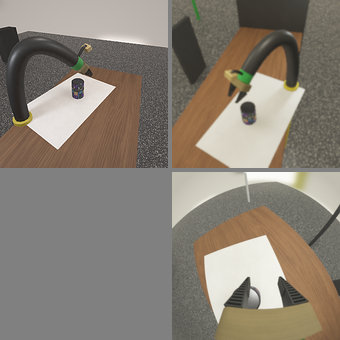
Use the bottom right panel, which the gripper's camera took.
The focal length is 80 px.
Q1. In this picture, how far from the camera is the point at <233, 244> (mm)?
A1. About 351 millimetres.

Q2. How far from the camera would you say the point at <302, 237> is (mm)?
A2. About 1367 millimetres.

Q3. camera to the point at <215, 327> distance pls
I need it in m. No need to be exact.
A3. About 0.77 metres.

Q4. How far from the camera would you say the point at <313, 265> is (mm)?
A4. About 288 millimetres.

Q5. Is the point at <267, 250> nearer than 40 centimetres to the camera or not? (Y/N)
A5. Y.

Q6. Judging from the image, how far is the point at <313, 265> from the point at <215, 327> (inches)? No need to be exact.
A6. About 64 inches.

